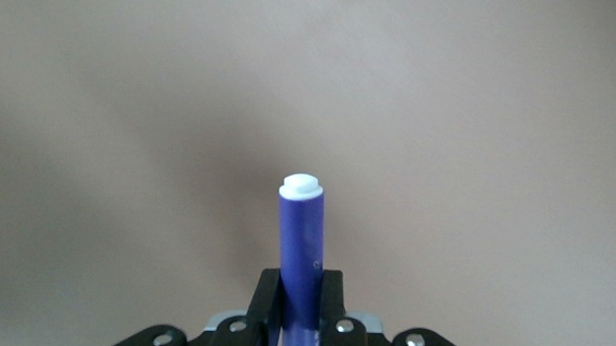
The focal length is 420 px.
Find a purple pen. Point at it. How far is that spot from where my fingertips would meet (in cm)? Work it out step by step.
Where the fingertips would meet: at (300, 296), depth ≈ 16.4 cm
Purple pen: at (300, 193), depth ≈ 14.6 cm
Forward = object depth − fingertip depth = 14.6 − 16.4 = -1.8 cm
Right of the fingertips ≈ 0.1 cm
Down from the fingertips ≈ -4.3 cm
Total distance = √(forward² + right² + down²) = √((-1.8)² + 0.1² + (-4.3)²) = 4.7 cm
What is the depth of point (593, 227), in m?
0.379
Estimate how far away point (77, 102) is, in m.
0.336
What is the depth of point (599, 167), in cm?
37.0
